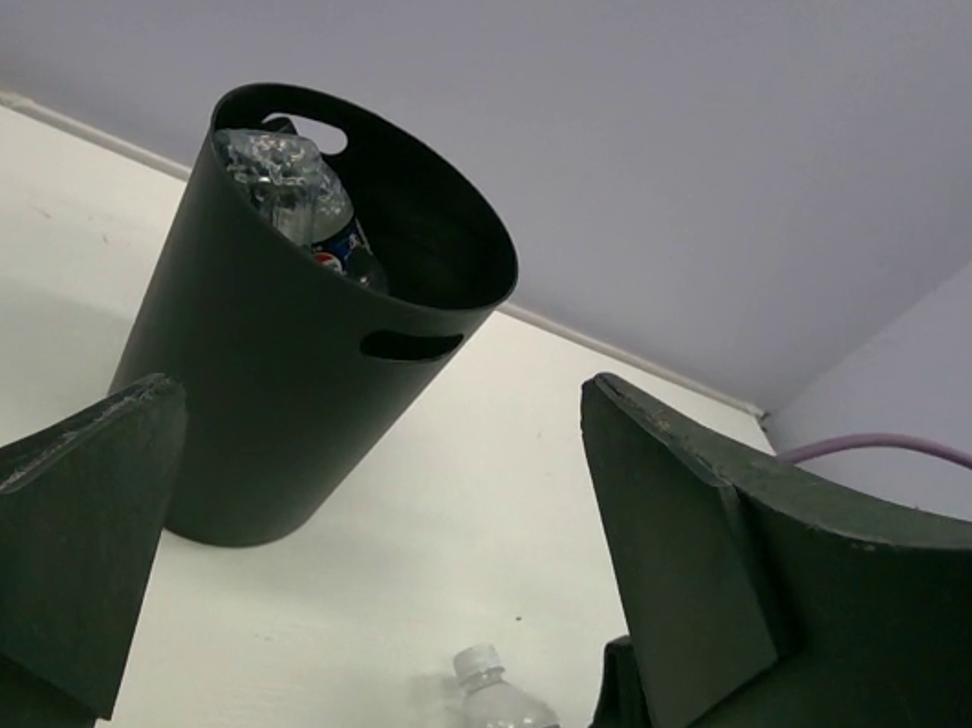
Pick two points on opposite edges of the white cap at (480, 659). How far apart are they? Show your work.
Physical span ≈ 3.2 cm
Endpoints: (454, 668), (497, 654)
Apparent span = sqrt((497 - 454)^2 + (668 - 654)^2) = 45 px
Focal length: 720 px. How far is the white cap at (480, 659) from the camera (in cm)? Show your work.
Depth = focal length * physical span / apparent span = 720 * 3.2 / 45 = 51.2 cm
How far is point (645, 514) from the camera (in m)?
0.11
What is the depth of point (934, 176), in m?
0.85
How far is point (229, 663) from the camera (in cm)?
42.7
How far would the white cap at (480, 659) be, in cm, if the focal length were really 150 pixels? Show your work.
Depth = focal length * physical span / apparent span = 150 * 3.2 / 45 = 10.7 cm
